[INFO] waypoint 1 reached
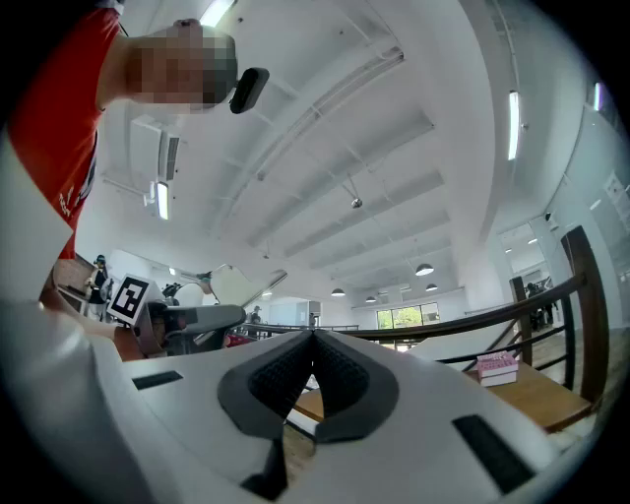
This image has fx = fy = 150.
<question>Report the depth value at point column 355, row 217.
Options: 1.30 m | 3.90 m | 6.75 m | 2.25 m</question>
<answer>3.90 m</answer>
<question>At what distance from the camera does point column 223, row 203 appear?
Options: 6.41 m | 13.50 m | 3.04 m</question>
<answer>3.04 m</answer>
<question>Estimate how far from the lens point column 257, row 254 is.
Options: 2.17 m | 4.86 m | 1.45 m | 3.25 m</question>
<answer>4.86 m</answer>
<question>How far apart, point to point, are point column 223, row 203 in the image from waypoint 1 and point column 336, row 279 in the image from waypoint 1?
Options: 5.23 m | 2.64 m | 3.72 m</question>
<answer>5.23 m</answer>
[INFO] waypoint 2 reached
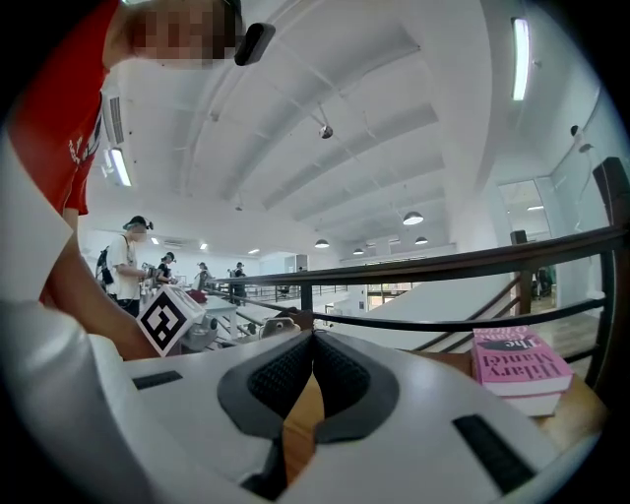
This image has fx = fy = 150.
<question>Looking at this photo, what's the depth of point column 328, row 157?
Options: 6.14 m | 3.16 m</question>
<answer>3.16 m</answer>
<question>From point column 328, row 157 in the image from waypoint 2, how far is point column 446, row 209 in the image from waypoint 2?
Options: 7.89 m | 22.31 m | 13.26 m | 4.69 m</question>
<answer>4.69 m</answer>
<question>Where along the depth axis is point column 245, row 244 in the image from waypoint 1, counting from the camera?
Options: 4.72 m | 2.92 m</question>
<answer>4.72 m</answer>
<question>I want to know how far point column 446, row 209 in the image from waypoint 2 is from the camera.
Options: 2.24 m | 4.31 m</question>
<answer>4.31 m</answer>
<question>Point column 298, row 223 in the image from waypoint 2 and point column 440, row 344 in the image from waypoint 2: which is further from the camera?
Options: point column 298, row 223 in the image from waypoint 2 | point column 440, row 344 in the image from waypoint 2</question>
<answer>point column 298, row 223 in the image from waypoint 2</answer>
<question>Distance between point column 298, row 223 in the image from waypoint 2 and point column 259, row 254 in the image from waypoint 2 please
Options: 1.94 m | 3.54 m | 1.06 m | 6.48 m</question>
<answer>1.94 m</answer>
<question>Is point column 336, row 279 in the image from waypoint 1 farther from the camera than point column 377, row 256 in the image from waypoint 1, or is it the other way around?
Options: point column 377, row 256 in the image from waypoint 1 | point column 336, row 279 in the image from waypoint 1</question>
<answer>point column 336, row 279 in the image from waypoint 1</answer>
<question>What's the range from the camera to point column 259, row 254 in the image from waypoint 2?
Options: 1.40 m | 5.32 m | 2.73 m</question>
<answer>5.32 m</answer>
